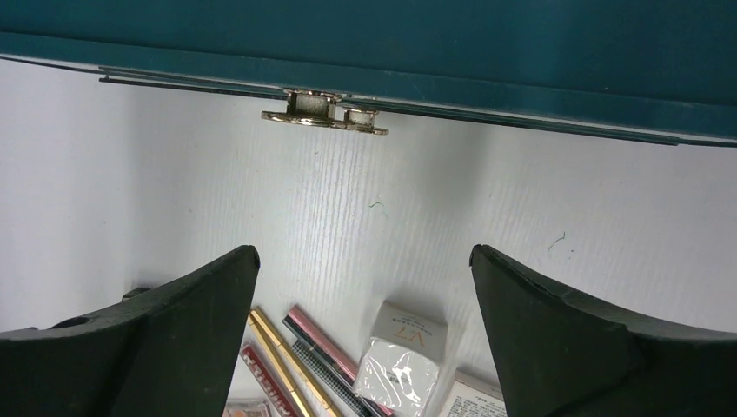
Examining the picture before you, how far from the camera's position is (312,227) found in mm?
312

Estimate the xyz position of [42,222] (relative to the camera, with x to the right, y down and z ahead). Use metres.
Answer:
(-0.325, 0.013, 0.373)

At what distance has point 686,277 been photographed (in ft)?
0.85

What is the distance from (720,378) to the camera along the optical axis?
0.160 ft

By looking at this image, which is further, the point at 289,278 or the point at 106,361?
the point at 289,278

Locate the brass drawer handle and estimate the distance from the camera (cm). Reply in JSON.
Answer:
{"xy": [323, 113], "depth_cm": 15.7}

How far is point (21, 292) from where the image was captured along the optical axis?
40.0cm

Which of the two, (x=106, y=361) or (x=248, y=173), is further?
(x=248, y=173)

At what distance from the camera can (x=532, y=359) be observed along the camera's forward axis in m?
0.10

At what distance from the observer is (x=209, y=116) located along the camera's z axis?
310mm

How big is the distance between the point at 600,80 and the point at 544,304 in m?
0.07

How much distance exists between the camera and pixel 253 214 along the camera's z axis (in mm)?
321

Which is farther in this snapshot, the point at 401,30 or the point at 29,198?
the point at 29,198

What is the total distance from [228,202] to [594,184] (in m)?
0.28

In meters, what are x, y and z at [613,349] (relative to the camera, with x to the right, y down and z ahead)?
(0.043, 0.024, 0.064)

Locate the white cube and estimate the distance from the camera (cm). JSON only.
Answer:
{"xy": [401, 356], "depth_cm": 26.5}

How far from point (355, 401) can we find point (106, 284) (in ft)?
0.89

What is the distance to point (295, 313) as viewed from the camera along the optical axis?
1.070ft

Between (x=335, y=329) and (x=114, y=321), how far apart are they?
10.53 inches
